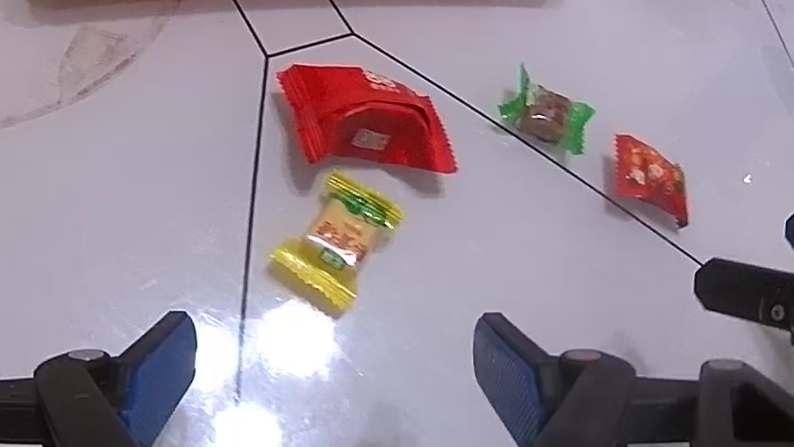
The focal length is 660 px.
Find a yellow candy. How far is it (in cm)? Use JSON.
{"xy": [342, 242], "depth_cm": 23.1}
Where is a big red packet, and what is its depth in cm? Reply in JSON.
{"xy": [364, 128], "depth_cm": 25.0}
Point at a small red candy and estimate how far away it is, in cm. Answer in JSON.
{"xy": [649, 176], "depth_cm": 27.9}
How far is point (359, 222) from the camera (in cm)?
23.7
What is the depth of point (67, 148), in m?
0.239
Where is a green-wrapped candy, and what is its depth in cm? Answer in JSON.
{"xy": [548, 115], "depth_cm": 28.5}
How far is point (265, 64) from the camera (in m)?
0.282
